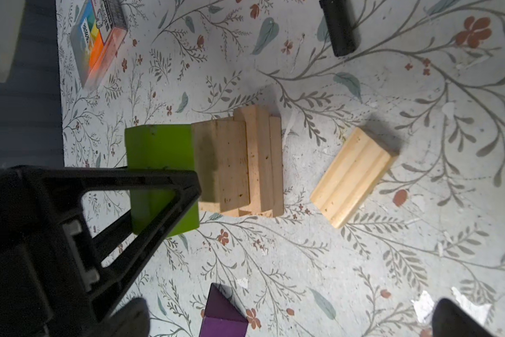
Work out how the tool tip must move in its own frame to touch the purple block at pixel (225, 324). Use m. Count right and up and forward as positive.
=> [-0.058, -0.161, 0.104]
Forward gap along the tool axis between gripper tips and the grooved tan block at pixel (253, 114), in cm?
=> 13.8
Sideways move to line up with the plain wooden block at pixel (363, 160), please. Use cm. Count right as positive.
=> 4.6
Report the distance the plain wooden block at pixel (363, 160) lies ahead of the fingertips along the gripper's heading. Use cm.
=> 9.2
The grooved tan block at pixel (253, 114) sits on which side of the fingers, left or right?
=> left
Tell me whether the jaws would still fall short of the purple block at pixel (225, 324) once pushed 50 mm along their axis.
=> Yep
